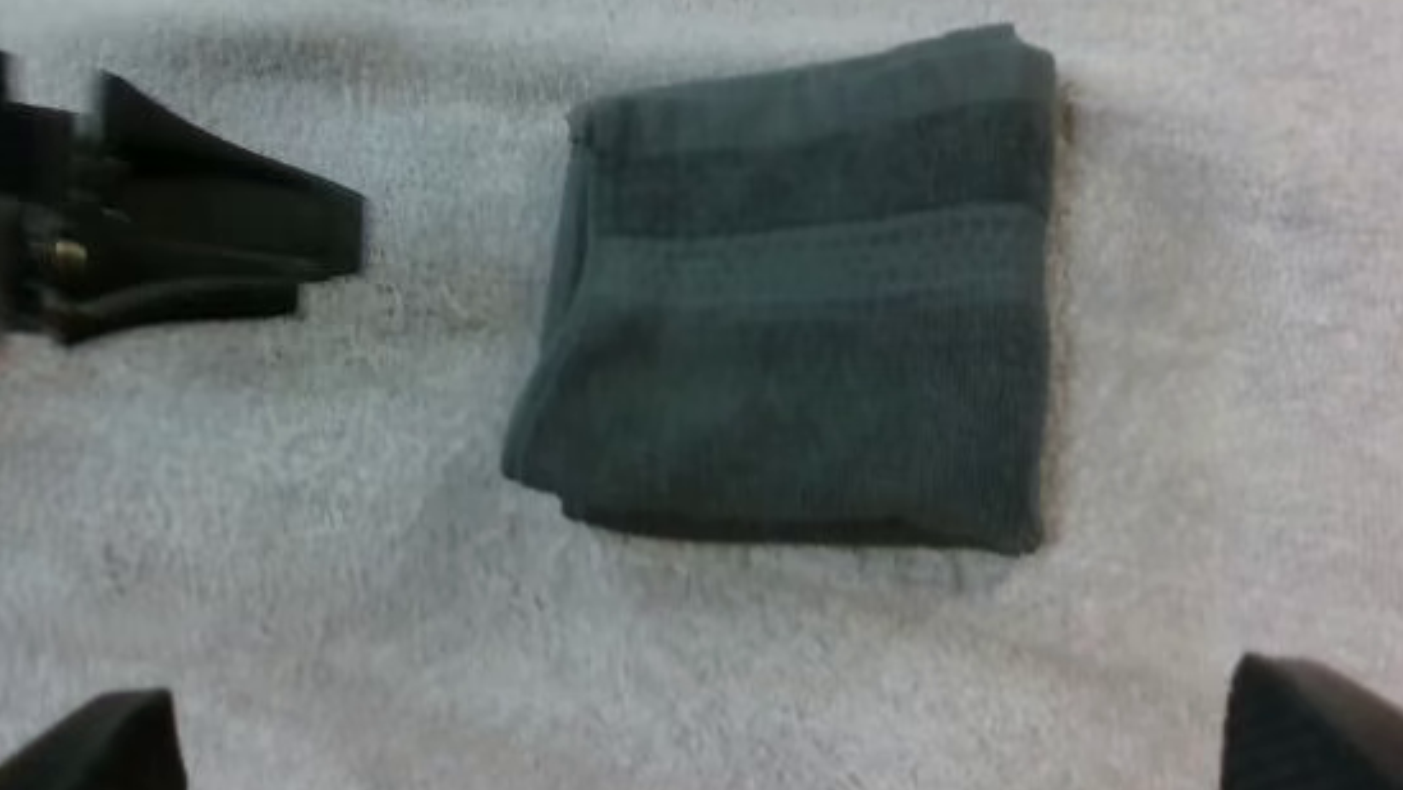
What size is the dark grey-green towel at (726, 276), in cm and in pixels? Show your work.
Real size ≈ 15.0 cm
Opposite edges: (553, 269), (1043, 291)
Size in pixels = √((1043 - 553)² + (291 - 269)²) = 490 px
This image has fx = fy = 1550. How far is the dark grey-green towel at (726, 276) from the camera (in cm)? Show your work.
Depth = focal length · real size / size in pixels = 1550 · 15.0 / 490 = 47.4 cm
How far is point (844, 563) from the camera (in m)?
0.438
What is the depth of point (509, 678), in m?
0.457
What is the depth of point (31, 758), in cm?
9.3
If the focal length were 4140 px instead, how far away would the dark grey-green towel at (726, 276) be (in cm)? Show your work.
Depth = focal length · real size / size in pixels = 4140 · 15.0 / 490 = 126.7 cm
